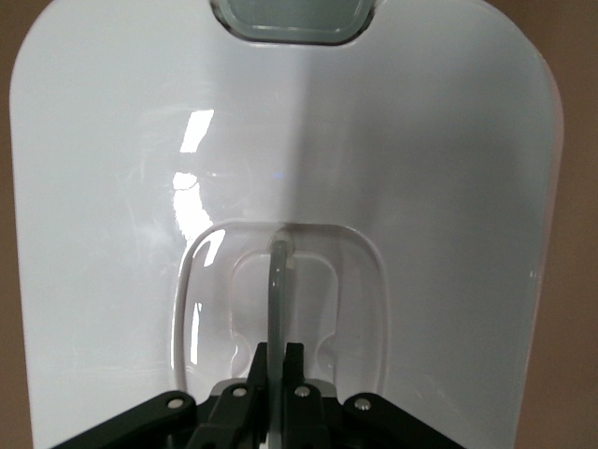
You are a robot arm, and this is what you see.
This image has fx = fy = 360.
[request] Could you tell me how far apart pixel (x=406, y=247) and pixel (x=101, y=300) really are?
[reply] 7.3 inches
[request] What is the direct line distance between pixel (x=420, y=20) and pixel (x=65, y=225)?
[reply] 9.0 inches
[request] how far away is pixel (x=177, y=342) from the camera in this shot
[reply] 8.7 inches
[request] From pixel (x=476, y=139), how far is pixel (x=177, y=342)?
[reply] 8.5 inches
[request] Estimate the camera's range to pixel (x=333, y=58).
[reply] 7.7 inches
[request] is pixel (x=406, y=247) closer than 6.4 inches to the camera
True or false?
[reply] False
